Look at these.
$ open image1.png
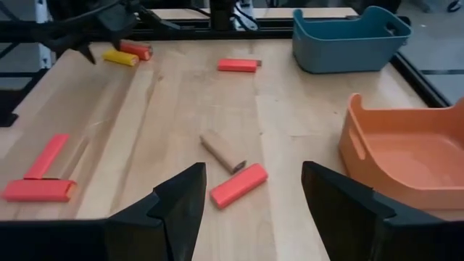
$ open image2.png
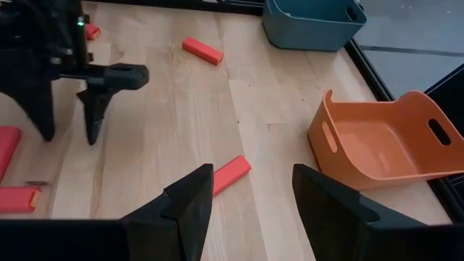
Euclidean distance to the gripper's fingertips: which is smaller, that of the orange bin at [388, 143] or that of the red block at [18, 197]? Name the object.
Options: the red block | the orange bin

the red block

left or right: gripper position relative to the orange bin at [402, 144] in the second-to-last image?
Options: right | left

left

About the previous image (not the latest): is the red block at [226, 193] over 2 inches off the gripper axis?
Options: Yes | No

Yes

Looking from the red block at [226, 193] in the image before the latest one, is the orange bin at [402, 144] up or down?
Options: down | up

up

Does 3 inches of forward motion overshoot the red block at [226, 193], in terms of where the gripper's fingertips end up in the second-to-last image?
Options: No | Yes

No

